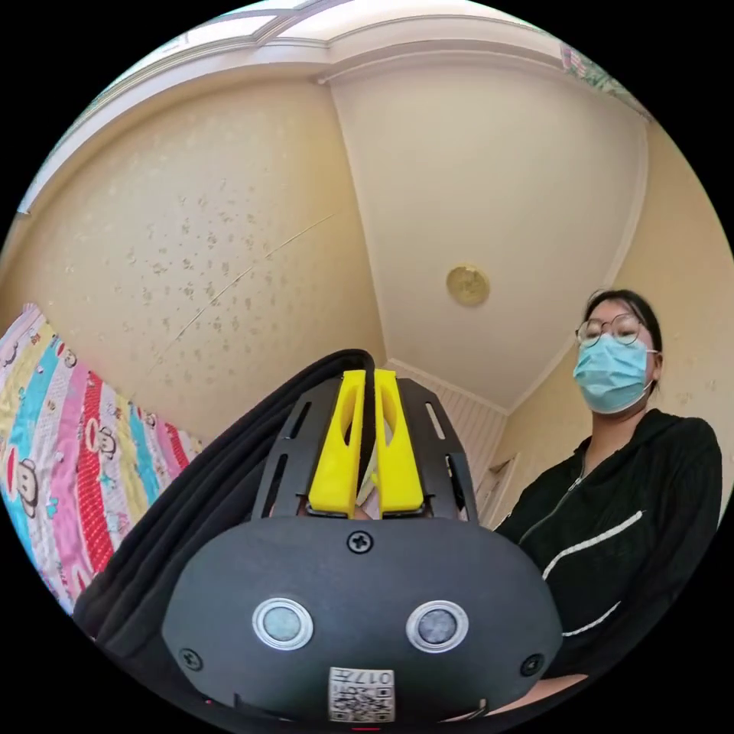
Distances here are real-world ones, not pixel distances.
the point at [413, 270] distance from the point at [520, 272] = 1.15 m
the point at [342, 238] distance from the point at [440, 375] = 2.41 m
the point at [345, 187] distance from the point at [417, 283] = 1.31 m
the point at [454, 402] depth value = 3.21 m
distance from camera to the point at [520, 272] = 1.63 m
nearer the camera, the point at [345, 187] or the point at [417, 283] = the point at [345, 187]
